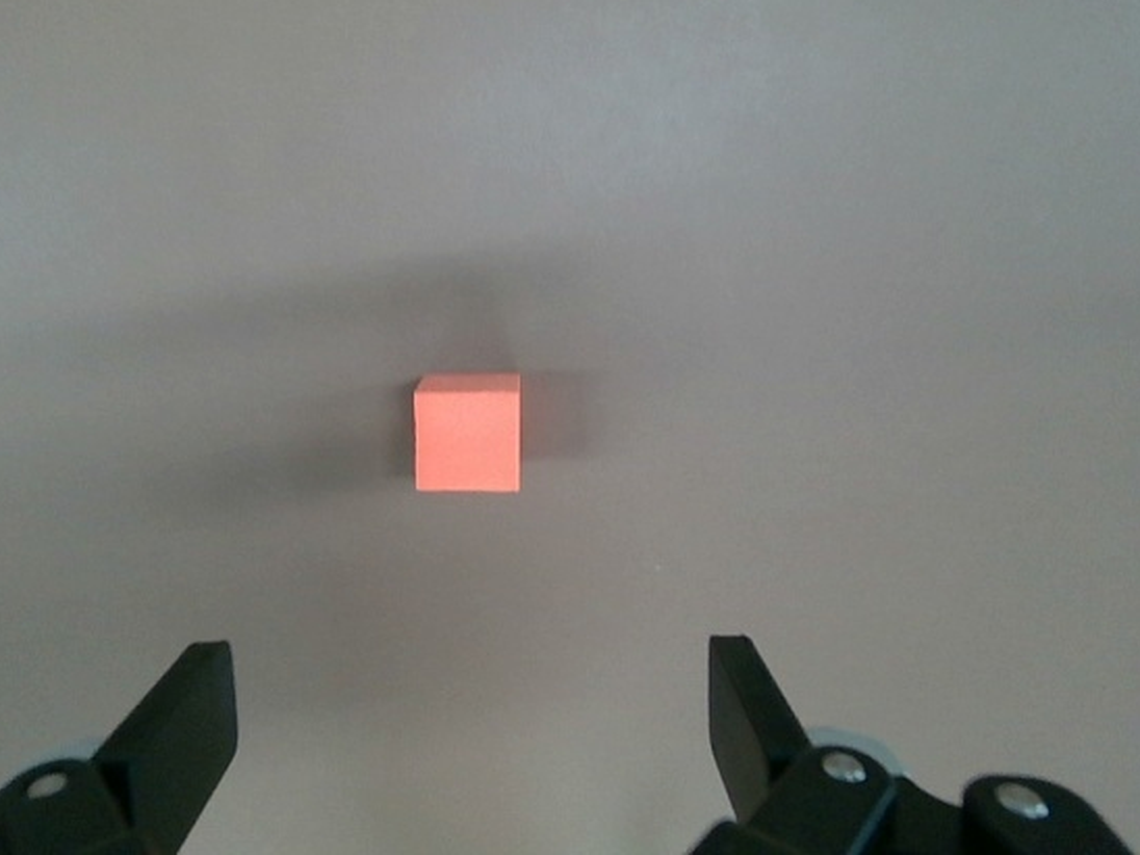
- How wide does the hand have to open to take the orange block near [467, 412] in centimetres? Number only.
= 6.0
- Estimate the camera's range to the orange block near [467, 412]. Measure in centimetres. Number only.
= 47.3
